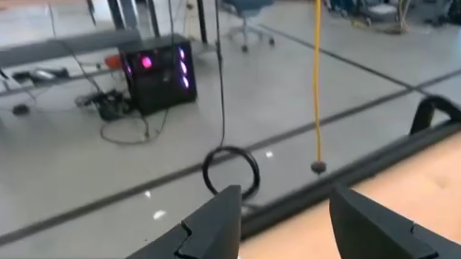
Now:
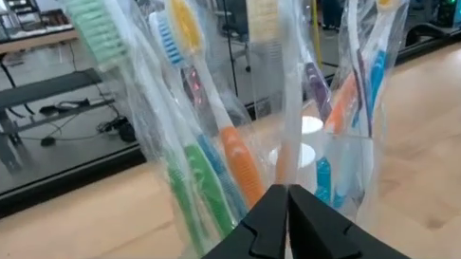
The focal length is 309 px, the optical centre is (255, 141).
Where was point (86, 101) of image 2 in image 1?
[65, 71]
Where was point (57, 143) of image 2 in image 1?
[32, 113]
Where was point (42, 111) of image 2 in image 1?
[15, 77]
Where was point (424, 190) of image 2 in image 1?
out of view
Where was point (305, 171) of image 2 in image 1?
out of view
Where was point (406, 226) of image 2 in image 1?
out of view
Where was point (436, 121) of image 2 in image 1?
out of view
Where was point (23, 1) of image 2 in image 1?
out of view
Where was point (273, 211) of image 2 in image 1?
on the gripper
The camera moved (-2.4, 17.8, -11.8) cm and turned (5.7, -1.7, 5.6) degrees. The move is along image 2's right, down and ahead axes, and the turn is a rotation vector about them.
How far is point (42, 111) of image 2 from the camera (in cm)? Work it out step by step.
Same point in image 1: (15, 77)
Lens distortion: small
Corrected for the turn = (15, 77) rotated by (-5.7, 1.7, -5.6) degrees = (29, 132)
Shift in y = 132 − 111 = 21 px
Pixels from centre = 132 − 141 = -9 px
Depth = (focal length × move down − pixels from centre × move ahead) ÷ shift = (309 × 17.8 − (-9) × (-11.8)) ÷ 21 = (5500.2 − 106.2) ÷ 21 = 5394 ÷ 21 = 256.9 cm
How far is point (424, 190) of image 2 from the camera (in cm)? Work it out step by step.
Same point in image 1: out of view, so can't triangulate
Depth by eye ≈ 25.3 cm
